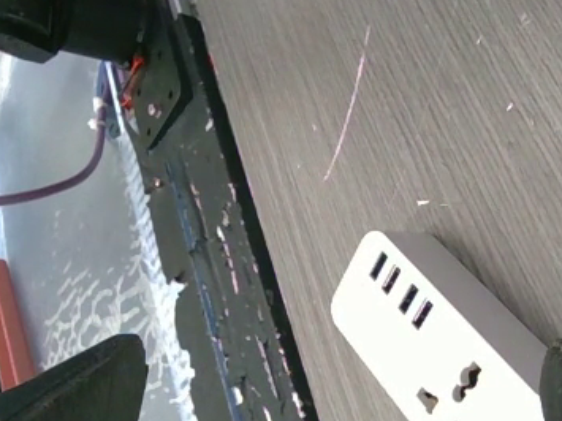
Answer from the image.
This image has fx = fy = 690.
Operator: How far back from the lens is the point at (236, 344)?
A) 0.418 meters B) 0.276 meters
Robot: A
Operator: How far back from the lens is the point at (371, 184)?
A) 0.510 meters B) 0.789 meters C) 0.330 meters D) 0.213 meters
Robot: C
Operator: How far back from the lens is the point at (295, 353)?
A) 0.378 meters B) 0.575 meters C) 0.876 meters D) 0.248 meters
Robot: A
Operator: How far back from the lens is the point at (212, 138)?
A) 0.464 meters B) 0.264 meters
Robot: A
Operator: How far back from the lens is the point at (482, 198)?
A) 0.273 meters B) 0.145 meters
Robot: A
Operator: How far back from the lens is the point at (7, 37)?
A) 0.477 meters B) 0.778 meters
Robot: A
